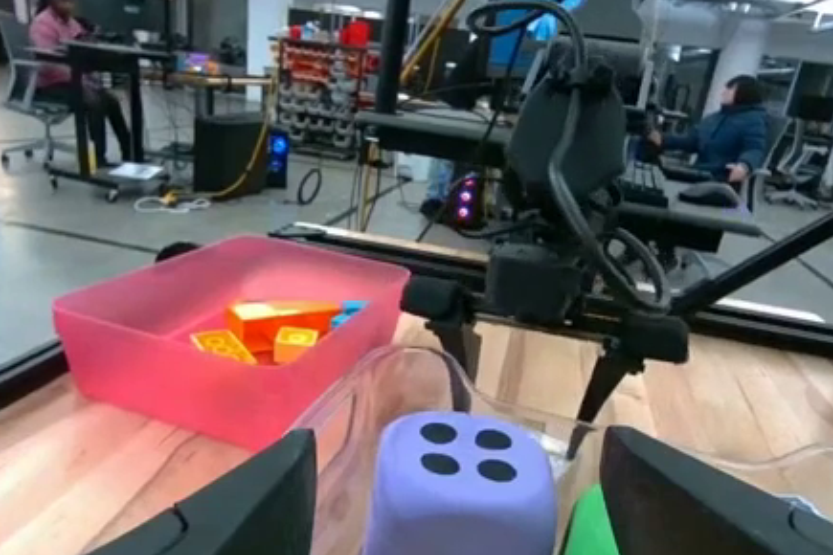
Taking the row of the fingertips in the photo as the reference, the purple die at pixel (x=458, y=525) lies below it.
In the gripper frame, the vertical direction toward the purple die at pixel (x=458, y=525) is down.
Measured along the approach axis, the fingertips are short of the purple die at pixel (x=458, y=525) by 12.3cm.
